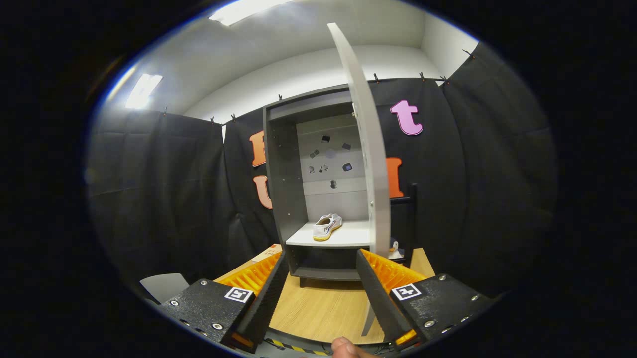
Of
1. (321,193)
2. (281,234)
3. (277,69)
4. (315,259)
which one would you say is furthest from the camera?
(277,69)

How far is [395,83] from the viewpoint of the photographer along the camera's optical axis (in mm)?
833

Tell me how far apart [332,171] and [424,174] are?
565 millimetres

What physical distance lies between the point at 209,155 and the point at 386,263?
1.442 m

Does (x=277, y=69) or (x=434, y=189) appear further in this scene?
(x=277, y=69)

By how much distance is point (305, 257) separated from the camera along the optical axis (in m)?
0.721

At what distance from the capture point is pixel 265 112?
54.3cm

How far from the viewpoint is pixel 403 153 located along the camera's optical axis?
871 millimetres

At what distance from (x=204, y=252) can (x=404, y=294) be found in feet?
4.247

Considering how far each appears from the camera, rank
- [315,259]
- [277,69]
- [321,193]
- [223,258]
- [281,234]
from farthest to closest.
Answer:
[277,69]
[223,258]
[321,193]
[315,259]
[281,234]

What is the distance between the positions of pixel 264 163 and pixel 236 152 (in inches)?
13.56

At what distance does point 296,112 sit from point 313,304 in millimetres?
847

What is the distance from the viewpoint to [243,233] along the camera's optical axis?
1.143 meters

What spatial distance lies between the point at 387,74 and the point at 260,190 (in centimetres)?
139.7

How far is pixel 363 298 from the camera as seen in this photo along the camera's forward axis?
1.550 ft

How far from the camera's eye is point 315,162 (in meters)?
0.808

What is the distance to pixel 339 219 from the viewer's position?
67.7 centimetres

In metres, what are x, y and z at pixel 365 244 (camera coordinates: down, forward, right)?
(0.220, 0.488, 0.138)

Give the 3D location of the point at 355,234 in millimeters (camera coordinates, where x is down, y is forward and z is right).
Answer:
(208, 565, 120)

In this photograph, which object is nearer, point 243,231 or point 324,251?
point 324,251

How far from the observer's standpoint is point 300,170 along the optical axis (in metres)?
0.814

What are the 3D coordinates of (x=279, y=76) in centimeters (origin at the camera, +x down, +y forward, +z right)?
(-139.9, 137.9, -48.4)

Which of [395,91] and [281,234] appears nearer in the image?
[281,234]
